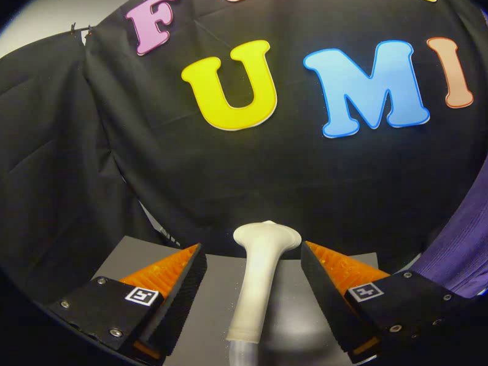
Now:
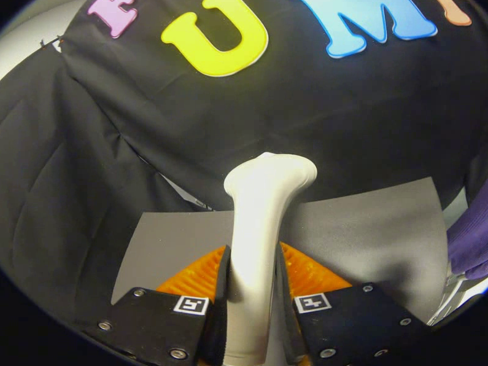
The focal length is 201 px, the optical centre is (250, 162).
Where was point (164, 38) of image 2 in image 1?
[184, 76]
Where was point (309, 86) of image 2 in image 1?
[298, 156]
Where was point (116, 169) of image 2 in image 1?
[97, 182]
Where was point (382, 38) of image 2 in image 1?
[374, 125]
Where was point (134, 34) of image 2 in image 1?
[158, 58]
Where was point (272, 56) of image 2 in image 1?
[276, 121]
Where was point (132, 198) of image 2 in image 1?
[105, 213]
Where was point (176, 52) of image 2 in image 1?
[190, 93]
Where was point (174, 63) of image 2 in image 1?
[185, 102]
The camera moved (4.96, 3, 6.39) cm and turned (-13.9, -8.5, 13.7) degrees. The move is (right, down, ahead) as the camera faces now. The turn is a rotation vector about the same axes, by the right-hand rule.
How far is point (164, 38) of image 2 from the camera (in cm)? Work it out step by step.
Match in image 1: (184, 76)
Lens distortion: too large to triangulate
Estimated depth: about 48.0 cm
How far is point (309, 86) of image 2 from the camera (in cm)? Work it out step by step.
Match in image 1: (298, 156)
Lens distortion: too large to triangulate
Estimated depth: about 52.8 cm
